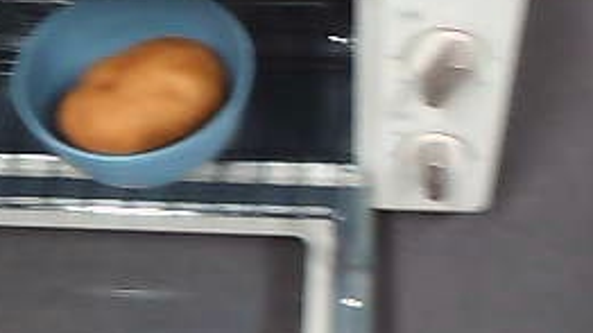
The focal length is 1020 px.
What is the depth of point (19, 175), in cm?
60.1
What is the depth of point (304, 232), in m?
0.586
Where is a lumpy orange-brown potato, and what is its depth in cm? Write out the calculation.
Location: (143, 98)
Edges: (60, 125), (226, 70)
Size in pixels = sqrt((226 - 60)^2 + (125 - 70)^2) = 175 px
Physical size: about 8.9 cm
Depth = focal length * physical size / size in pixels = 1020 * 8.9 / 175 = 51.9 cm
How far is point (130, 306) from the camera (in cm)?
59.6
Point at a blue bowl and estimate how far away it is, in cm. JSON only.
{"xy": [98, 26], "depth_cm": 54.6}
